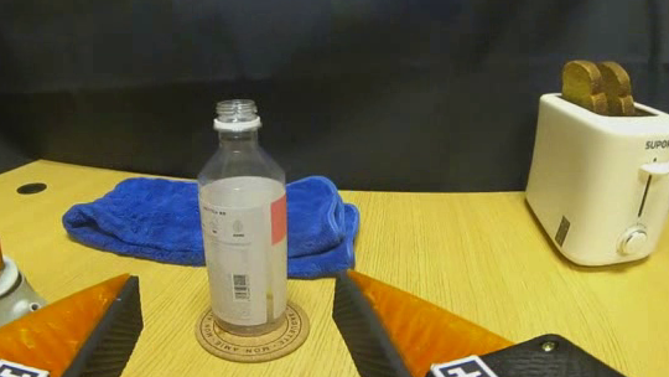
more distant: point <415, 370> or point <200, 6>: Point <200, 6>.
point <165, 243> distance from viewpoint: 16.1 in.
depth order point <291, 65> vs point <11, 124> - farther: Point <11, 124>.
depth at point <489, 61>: 20.1 in.
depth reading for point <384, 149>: 23.2 in.
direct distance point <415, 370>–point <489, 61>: 20.6 in.
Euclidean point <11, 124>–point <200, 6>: 22.8 in.
